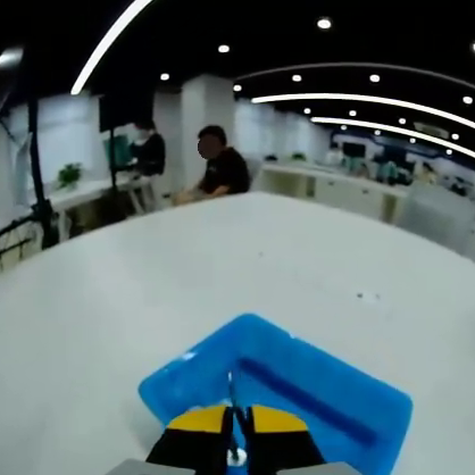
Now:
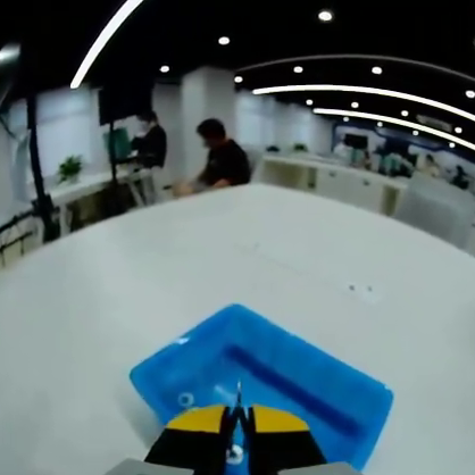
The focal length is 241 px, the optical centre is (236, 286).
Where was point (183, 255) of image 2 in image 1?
[187, 263]
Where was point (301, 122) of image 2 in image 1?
[299, 131]
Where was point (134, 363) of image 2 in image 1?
[142, 376]
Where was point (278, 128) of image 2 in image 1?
[277, 137]
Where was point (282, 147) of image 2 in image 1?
[280, 156]
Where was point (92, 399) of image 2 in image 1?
[96, 413]
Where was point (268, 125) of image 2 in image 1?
[267, 134]
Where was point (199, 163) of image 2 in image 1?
[198, 171]
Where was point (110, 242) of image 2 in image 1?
[111, 249]
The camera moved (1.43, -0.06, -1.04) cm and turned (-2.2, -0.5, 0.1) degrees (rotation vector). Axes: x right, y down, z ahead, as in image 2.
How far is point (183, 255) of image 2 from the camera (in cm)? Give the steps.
Match in image 1: (187, 263)
Lens distortion: small
With the camera's turn undone = (187, 263) rotated by (2.2, 0.5, -0.1) degrees = (189, 254)
Shift in x = 189 - 183 = 6 px, too small to triangulate
Depth ≈ 43.6 cm
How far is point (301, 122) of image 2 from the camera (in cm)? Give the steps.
Match in image 1: (299, 131)
Lens distortion: too large to triangulate
Depth ≈ 462.3 cm
